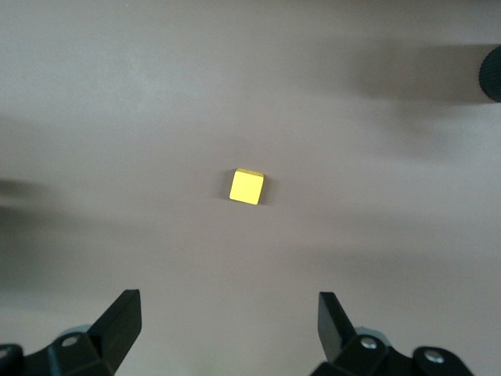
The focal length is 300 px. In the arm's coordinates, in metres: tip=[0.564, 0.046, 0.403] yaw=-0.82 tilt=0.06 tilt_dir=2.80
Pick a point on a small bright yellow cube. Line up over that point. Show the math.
Small bright yellow cube: at (247, 182)
Going straight down, the gripper lands at: (255, 193)
Offset right in the image ≈ -0.013 m
Offset up in the image ≈ 0.020 m
Image right, in the arm's axes = (cos(yaw), sin(yaw)) = (cos(-0.82), sin(-0.82)) = (0.682, -0.731)
Image up, in the arm's axes = (-sin(yaw), cos(yaw)) = (0.731, 0.682)
Move = offset right * image right + offset up * image up = -0.013 * (0.682, -0.731) + 0.020 * (0.731, 0.682) = (0.006, 0.023) m
Goal = tip + move = (0.564, 0.046) + (0.006, 0.023) = (0.570, 0.069) m
Length of the move = sqrt(0.006^2 + 0.023^2) = 0.024 m
Lined up to begin with (within 0.02 m)? 0.024 >= 0.02, so no
